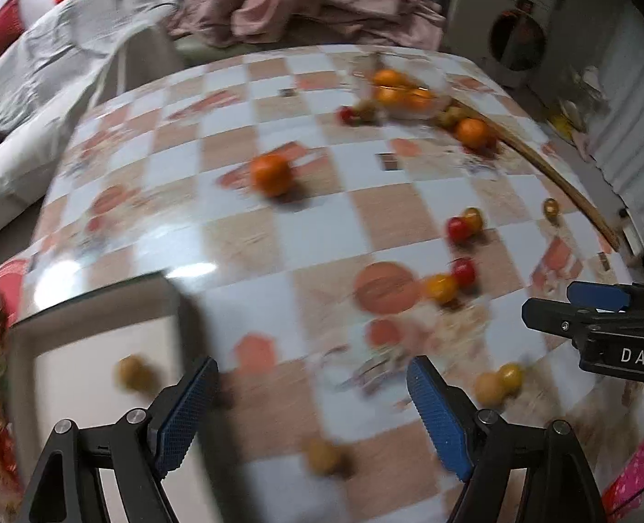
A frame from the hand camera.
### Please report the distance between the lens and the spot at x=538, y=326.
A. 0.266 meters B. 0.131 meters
B

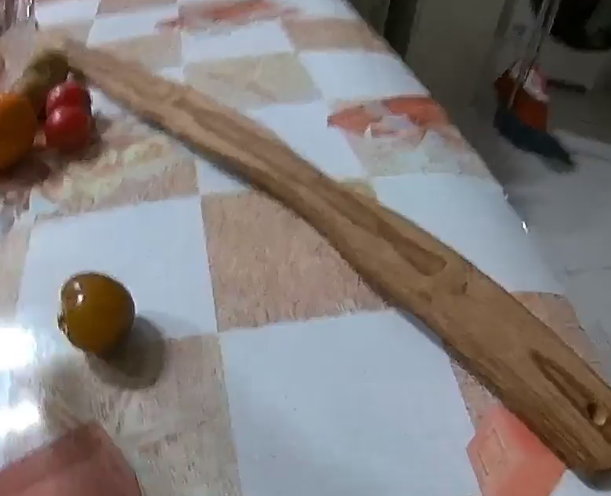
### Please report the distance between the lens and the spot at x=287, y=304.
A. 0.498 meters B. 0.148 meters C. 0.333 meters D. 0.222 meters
B

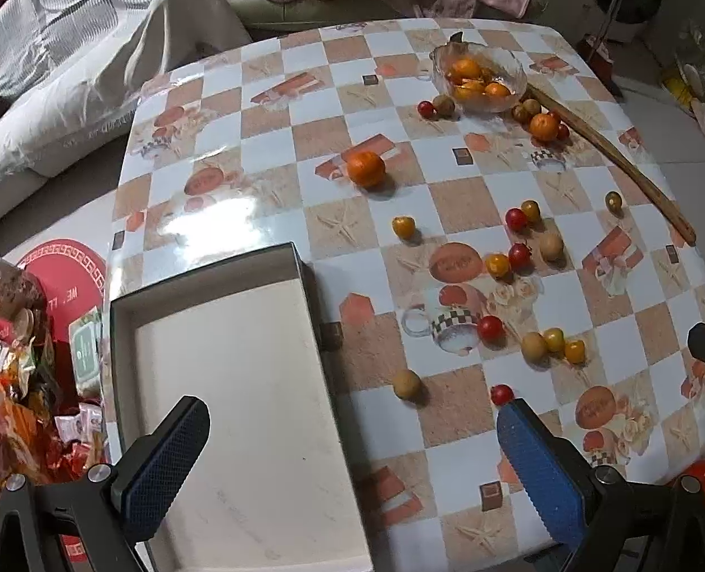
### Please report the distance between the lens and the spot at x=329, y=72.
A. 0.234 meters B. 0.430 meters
B

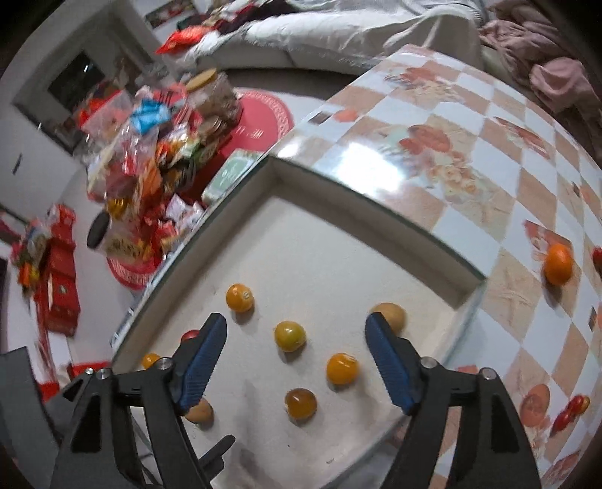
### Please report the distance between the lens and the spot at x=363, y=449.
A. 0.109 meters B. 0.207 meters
A

